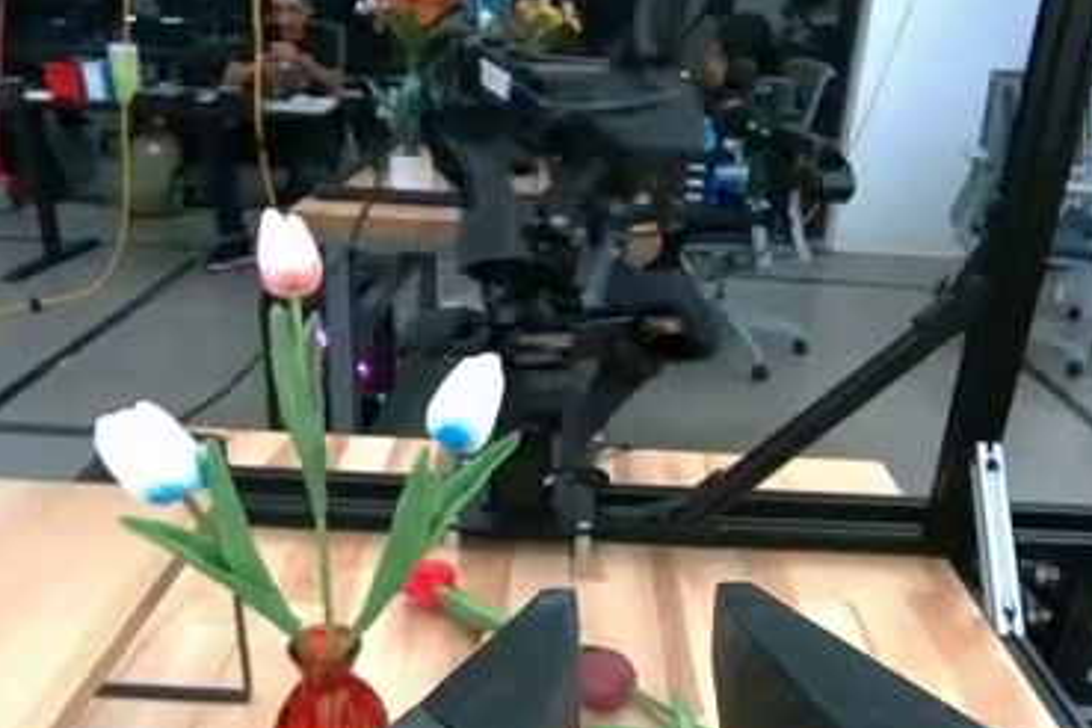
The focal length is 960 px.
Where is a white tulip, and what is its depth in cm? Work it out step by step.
Position in the image: (143, 442)
Opposite edges: (119, 483), (178, 425)
Size in the image = sqrt((178 - 119)^2 + (483 - 425)^2) = 83 px
True size ≈ 3.5 cm
Distance = focal length * true size / size in the image = 960 * 3.5 / 83 = 40.5 cm
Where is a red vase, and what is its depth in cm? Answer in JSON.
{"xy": [335, 717], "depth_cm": 48.8}
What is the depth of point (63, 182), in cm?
461.9
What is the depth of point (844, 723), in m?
0.071
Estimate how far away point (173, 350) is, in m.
3.445
